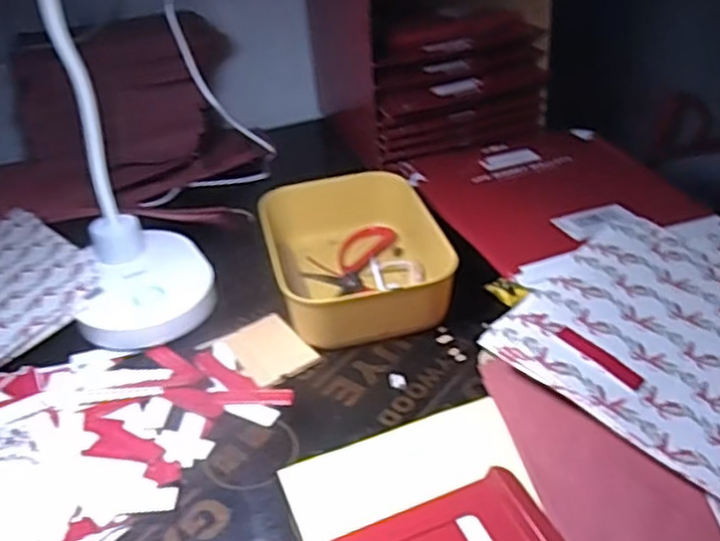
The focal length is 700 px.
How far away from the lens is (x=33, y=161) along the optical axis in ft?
2.539

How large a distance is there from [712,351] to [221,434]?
337 millimetres

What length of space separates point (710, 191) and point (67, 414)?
116.7 cm

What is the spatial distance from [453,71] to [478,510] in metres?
0.488

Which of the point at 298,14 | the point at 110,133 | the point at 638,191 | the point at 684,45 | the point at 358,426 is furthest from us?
the point at 684,45

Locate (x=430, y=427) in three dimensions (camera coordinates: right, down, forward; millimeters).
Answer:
(48, 108, 486)

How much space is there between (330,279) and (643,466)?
303 millimetres

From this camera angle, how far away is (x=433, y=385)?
516mm

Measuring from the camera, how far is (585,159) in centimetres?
73.7

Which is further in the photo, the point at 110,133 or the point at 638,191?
the point at 110,133

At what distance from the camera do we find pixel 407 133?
2.503ft

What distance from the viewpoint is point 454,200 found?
682mm

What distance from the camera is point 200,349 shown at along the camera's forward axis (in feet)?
1.859

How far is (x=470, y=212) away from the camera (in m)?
0.664

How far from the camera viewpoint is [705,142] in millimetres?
1274

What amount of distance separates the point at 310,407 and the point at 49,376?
0.689 ft

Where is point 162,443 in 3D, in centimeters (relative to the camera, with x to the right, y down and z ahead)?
(-13.6, 11.9, 48.3)

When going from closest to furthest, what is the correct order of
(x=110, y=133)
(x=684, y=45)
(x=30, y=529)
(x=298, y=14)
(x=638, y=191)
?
1. (x=30, y=529)
2. (x=638, y=191)
3. (x=110, y=133)
4. (x=298, y=14)
5. (x=684, y=45)

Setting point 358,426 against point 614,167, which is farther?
point 614,167

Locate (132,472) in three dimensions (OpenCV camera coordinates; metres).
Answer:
(-0.148, 0.132, 0.458)

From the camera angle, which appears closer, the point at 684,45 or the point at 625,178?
the point at 625,178

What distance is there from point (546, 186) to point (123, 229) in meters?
0.406

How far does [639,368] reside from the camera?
0.455 metres
